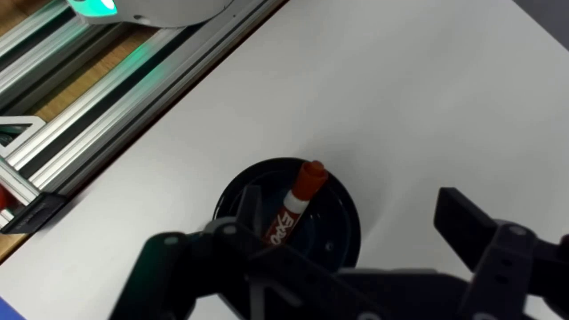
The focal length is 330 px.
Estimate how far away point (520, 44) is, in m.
0.409
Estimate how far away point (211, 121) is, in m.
0.314
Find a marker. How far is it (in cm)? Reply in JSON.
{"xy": [311, 179], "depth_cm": 21.1}
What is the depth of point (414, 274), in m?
0.096
